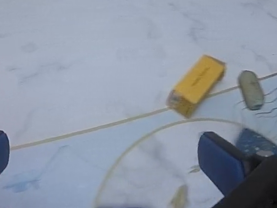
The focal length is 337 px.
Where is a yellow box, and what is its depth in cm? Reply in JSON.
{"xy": [196, 83], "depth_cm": 35.4}
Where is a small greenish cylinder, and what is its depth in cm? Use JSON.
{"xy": [251, 90], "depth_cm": 37.1}
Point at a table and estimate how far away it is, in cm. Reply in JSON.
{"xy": [68, 21], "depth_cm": 44.7}
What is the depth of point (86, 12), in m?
0.46
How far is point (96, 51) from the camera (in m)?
0.42
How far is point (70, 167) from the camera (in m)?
0.32
